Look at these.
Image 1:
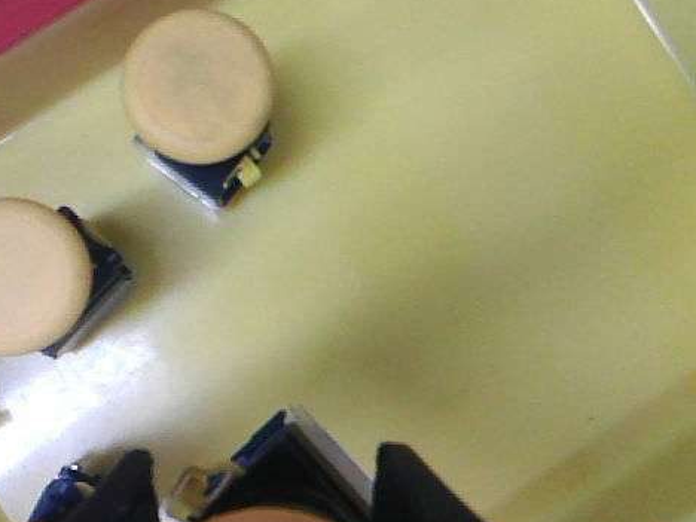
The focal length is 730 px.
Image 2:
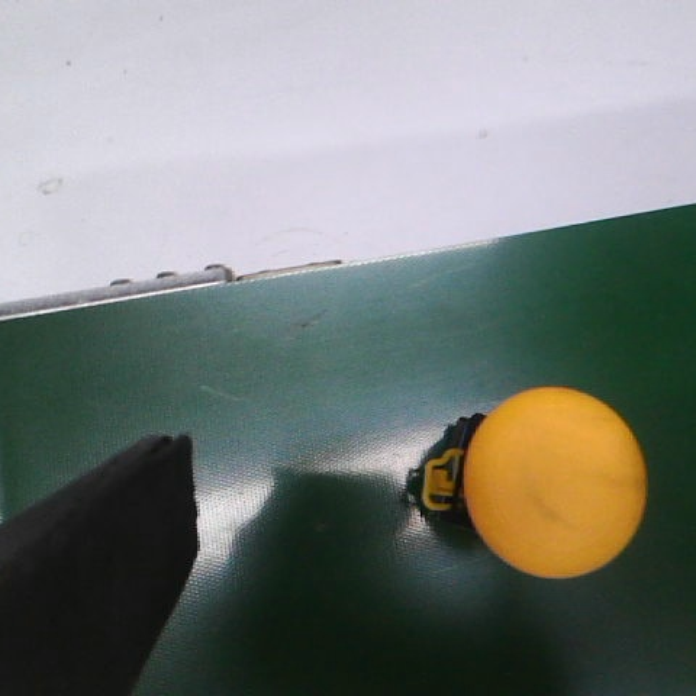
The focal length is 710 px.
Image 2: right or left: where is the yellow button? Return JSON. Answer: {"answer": "right"}
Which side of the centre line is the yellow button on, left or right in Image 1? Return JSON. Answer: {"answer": "left"}
